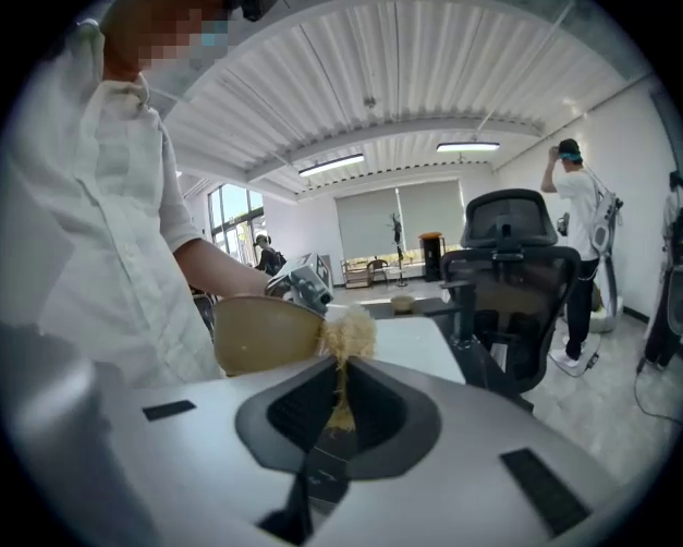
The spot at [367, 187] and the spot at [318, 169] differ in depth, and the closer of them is the spot at [318, 169].
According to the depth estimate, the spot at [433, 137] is 7.6 ft from the camera.
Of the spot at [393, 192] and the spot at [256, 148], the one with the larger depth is the spot at [393, 192].
